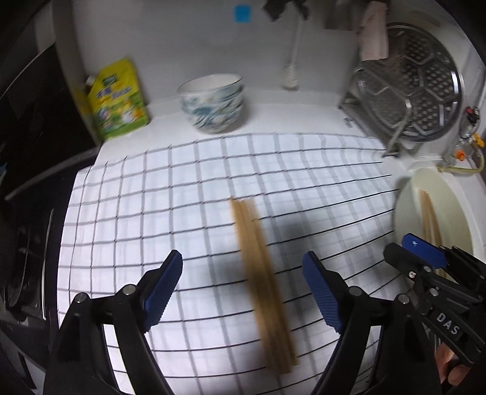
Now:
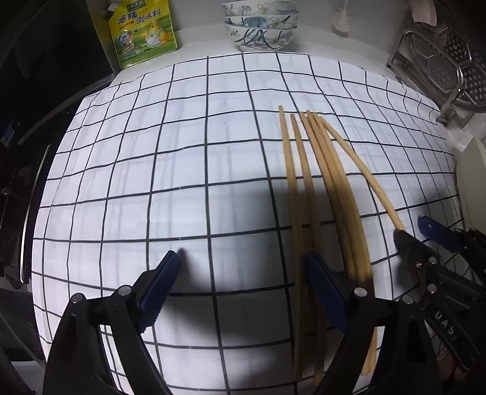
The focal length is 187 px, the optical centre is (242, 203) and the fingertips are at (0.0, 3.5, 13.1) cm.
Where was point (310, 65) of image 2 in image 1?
[250, 145]
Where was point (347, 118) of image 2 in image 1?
[275, 194]
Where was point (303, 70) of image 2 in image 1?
[243, 152]
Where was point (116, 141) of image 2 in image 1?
[112, 224]
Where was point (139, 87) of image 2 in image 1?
[121, 173]
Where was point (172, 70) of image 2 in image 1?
[145, 160]
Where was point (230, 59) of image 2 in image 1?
[186, 148]
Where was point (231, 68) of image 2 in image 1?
[187, 158]
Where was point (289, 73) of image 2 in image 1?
[231, 158]
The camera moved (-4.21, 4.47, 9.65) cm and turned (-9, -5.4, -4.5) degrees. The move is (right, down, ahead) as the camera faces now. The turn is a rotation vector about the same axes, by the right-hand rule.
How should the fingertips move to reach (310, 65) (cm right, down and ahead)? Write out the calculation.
In image 1: (250, 145)
Lens distortion: too large to triangulate
Depth by eye ~ 19.0 cm
Right of the camera ~ 9.4 cm
Down from the camera ~ -18.9 cm
Offset = (right, down, depth) - fingertips = (9.4, -18.9, 19.0) - (0.0, 3.5, 13.1) = (9.4, -22.4, 5.9) cm
Between the fingers? no
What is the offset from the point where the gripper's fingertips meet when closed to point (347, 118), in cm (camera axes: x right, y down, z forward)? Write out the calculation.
In image 1: (275, 194)
Lens distortion: too large to triangulate
Depth by eye ~ 17.0 cm
Right of the camera ~ 11.8 cm
Down from the camera ~ -9.6 cm
Offset = (right, down, depth) - fingertips = (11.8, -9.6, 17.0) - (0.0, 3.5, 13.1) = (11.8, -13.1, 3.9) cm
Between the fingers? no
